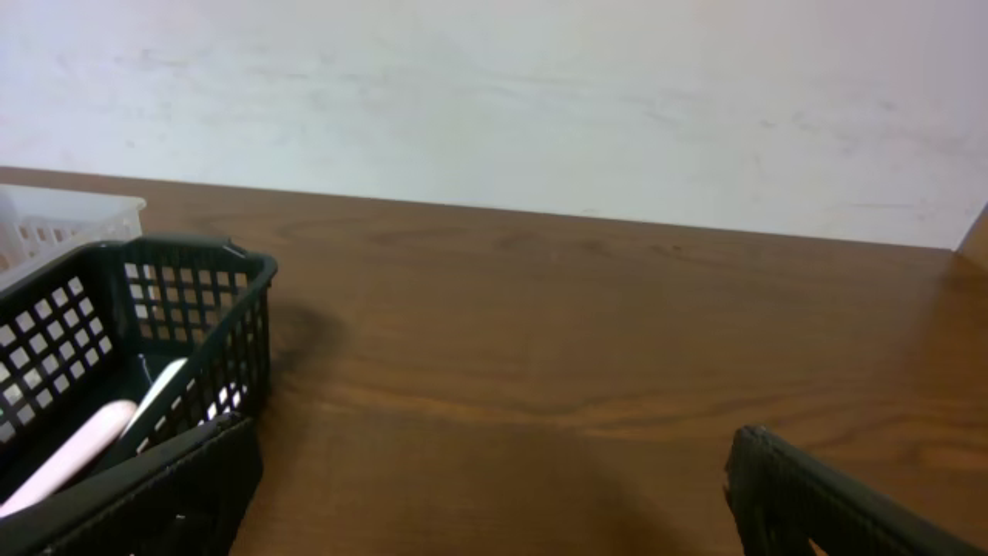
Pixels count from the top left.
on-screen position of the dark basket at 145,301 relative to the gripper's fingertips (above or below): Above.
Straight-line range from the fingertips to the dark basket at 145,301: 32.5 cm.
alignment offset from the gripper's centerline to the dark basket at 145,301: Left by 22.8 cm, down by 8.0 cm.
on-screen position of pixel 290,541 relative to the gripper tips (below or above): Below.
